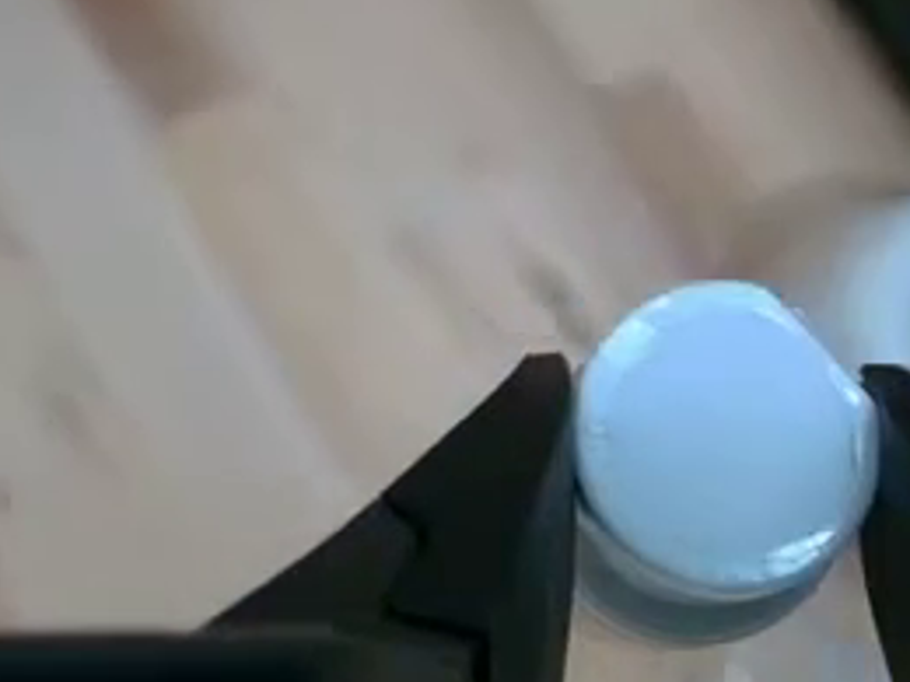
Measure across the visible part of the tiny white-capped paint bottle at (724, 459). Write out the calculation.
Physical span: about 3.1 cm
Edge pixels: (724, 281), (724, 638)
Span in the image = 638 - 281 = 357 px
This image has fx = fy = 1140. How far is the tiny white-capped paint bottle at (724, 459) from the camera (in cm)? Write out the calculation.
Distance = focal length * physical span / span in the image = 1140 * 3.1 / 357 = 9.9 cm
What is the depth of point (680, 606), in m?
0.097
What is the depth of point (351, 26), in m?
0.368
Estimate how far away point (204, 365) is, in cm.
32.8
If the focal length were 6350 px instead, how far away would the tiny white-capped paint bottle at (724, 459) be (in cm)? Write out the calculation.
Distance = focal length * physical span / span in the image = 6350 * 3.1 / 357 = 55.1 cm
